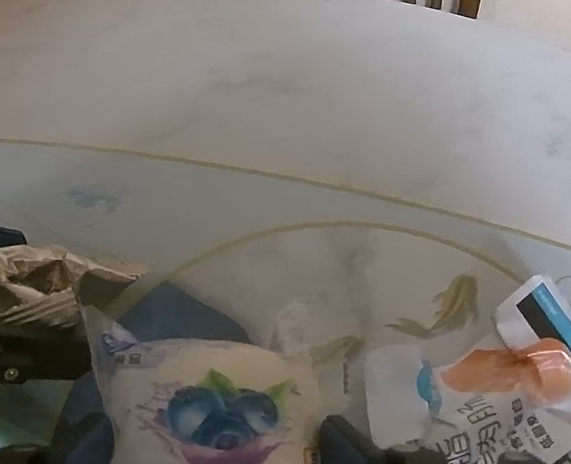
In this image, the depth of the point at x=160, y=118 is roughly 12.9 inches.
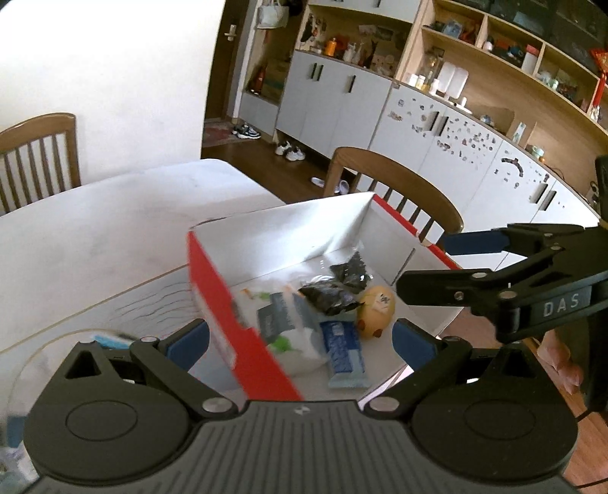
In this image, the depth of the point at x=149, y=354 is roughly 3.1 inches.
